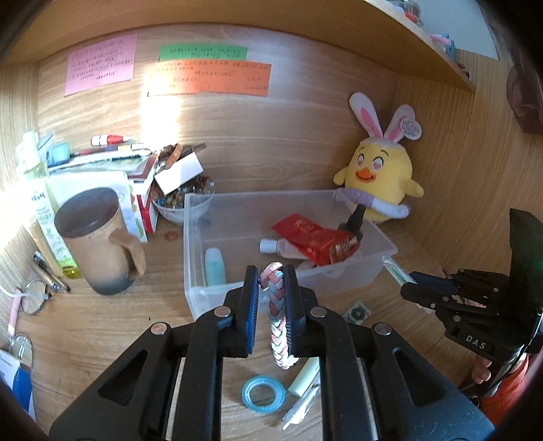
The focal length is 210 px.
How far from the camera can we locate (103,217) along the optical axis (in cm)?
15.7

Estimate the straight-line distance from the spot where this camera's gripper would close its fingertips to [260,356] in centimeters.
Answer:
12.1

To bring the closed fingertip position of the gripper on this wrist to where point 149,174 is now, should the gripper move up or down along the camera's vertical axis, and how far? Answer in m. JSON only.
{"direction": "up", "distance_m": 0.097}

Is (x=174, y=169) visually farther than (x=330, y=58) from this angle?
No

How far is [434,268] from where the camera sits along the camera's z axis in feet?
1.053

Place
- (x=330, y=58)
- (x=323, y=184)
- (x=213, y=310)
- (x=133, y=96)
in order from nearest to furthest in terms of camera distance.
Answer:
(x=213, y=310)
(x=133, y=96)
(x=330, y=58)
(x=323, y=184)

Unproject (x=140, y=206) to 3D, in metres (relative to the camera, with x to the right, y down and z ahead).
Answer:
(-0.190, -0.020, 0.260)

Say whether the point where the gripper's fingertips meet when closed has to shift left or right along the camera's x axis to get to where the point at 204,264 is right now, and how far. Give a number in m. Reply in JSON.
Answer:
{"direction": "left", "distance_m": 0.088}

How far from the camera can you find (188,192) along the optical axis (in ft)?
1.024

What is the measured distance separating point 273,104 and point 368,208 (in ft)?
0.850

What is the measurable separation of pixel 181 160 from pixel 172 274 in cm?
16.5

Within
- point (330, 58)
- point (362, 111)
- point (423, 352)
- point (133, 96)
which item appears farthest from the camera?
point (362, 111)

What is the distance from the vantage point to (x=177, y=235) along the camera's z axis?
31.1 cm

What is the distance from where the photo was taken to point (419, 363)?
0.145 feet

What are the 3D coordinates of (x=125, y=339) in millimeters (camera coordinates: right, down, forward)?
(-164, 134, 162)

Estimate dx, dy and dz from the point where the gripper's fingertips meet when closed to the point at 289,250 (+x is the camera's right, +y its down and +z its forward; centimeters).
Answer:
(2.5, 0.8, 15.5)

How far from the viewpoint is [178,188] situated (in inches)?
11.96

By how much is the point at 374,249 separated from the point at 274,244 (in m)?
0.148

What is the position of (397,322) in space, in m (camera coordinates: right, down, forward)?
(0.175, 0.143, 0.226)

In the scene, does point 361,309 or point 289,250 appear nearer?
point 361,309

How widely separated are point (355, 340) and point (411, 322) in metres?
0.253

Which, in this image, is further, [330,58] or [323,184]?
[323,184]

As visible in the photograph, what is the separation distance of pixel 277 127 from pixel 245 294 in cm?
35.1

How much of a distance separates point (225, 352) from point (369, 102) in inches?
18.38

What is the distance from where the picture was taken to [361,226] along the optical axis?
0.303 metres

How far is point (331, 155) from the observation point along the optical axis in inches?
17.52

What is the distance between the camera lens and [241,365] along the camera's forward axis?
0.173m
